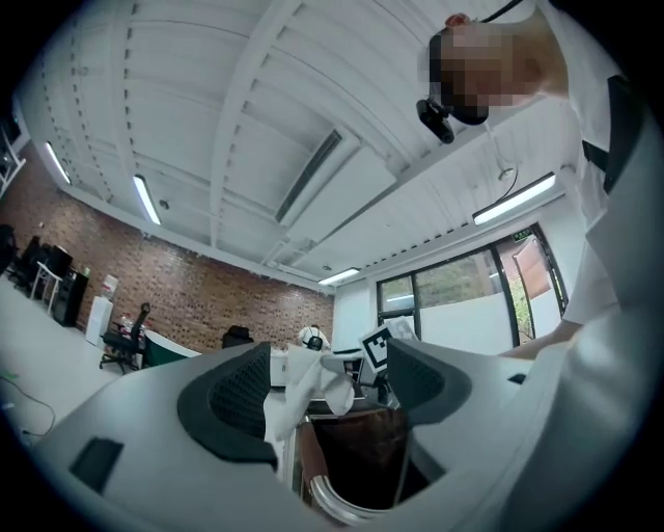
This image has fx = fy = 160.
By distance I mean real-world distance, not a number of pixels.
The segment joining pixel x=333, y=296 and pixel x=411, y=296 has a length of 2.57 meters.
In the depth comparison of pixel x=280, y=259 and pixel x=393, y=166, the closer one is pixel x=393, y=166.
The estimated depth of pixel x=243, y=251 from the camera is 3.54 meters.
